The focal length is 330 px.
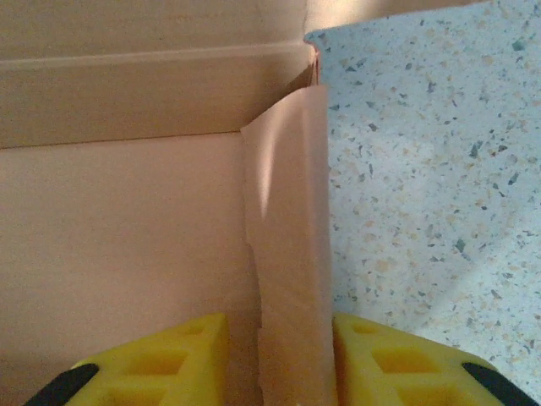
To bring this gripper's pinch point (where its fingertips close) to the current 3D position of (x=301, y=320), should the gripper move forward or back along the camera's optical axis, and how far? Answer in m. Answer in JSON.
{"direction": "back", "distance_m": 0.019}

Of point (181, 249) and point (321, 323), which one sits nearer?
point (321, 323)

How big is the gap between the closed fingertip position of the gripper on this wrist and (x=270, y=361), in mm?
15

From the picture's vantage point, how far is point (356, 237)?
0.108 meters

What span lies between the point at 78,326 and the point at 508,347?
0.144m

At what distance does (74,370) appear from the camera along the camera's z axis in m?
0.064

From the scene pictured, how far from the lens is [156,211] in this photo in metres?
0.105

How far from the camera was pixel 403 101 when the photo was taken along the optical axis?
107mm

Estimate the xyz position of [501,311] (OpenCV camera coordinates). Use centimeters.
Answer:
(7.8, 3.6, 11.1)

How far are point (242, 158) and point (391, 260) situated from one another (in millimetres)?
59

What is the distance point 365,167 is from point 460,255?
4.3 cm

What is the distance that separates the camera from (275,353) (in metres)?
0.096

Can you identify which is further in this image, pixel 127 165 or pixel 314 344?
pixel 127 165

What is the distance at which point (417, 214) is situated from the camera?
0.109 meters

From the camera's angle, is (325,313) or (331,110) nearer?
(325,313)

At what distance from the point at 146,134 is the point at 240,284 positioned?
0.182 feet

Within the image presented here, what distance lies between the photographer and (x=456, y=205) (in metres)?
0.109

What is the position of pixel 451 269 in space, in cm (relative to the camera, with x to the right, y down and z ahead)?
(6.0, 2.1, 11.0)

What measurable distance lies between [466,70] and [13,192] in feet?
0.497

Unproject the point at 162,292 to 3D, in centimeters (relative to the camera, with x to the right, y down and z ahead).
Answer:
(-3.5, 2.8, 10.7)

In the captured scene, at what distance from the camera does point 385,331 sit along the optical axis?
3.03 inches

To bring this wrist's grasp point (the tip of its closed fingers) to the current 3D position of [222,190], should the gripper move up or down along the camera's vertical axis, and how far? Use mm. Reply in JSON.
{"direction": "up", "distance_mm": 40}

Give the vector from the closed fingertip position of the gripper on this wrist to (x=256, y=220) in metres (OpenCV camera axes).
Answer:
(-0.006, -0.031, 0.002)

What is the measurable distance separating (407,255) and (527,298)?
0.044 metres

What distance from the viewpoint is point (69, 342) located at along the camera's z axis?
0.351 ft
